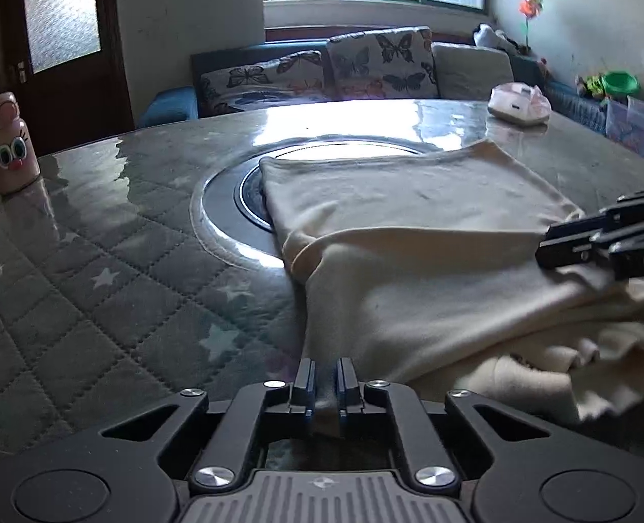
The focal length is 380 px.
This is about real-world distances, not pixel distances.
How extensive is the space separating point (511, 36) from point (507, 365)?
3295 mm

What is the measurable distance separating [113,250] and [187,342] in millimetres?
136

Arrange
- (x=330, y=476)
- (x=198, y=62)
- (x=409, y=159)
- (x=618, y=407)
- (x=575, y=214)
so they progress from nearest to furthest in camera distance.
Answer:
1. (x=330, y=476)
2. (x=618, y=407)
3. (x=575, y=214)
4. (x=409, y=159)
5. (x=198, y=62)

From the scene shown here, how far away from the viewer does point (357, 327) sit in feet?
0.597

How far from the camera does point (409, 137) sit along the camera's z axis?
48.0 cm

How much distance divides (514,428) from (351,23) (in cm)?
281.6

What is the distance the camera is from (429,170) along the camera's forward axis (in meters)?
0.382

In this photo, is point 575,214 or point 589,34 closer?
point 575,214

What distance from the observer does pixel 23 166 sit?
16.40 inches

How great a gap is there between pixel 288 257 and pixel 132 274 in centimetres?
11.7

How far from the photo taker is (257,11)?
169.0 cm

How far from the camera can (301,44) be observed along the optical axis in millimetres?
1724

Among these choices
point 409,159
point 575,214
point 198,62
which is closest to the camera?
point 575,214

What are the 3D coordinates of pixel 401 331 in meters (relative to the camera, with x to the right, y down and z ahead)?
(0.038, 0.034, 0.177)

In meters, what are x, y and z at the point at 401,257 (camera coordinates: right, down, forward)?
(0.047, -0.003, 0.220)

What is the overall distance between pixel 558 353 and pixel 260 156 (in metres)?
0.367

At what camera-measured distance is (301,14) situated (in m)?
2.173

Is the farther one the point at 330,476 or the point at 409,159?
the point at 409,159

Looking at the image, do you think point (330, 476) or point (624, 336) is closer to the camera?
point (330, 476)

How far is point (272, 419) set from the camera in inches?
3.77

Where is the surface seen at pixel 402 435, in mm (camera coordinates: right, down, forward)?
(18, 38, 76)

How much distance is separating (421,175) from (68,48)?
239.0 centimetres

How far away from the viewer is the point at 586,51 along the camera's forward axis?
5.848 feet
